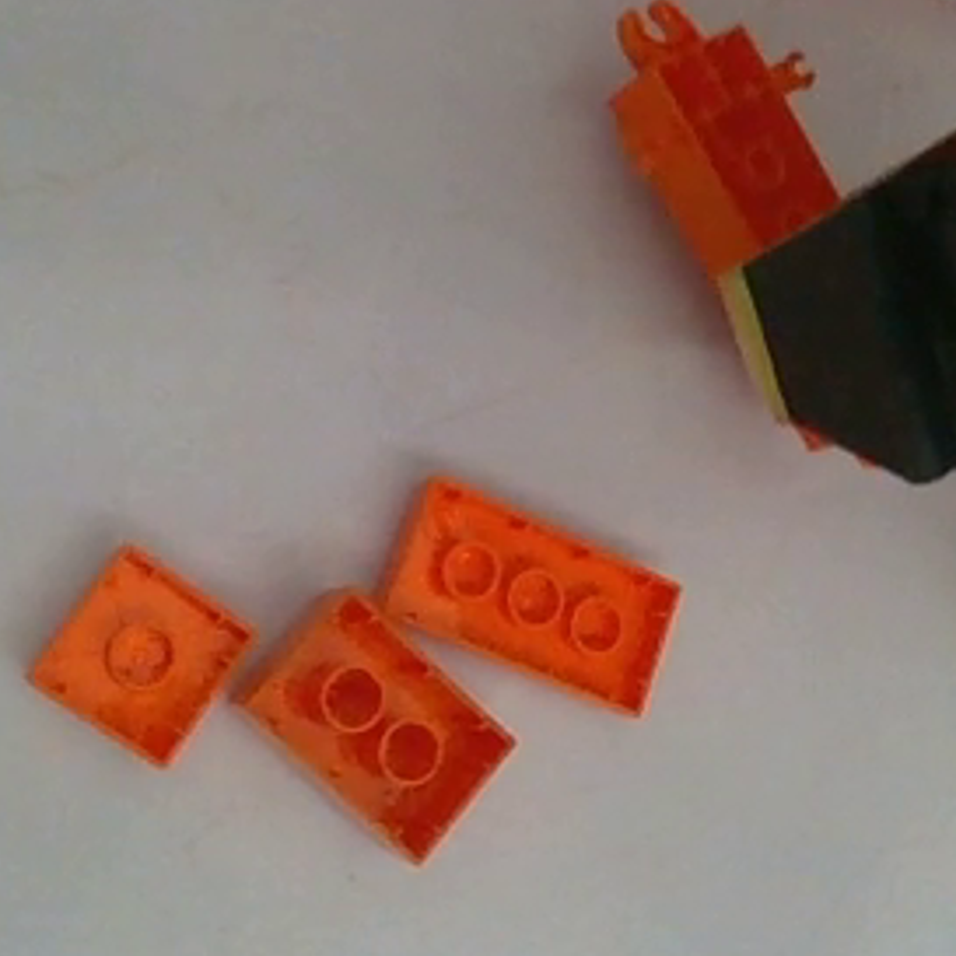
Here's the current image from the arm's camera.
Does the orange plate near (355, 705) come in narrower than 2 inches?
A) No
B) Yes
B
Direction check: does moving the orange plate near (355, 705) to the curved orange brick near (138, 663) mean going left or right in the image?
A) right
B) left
B
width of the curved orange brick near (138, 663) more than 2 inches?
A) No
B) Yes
A
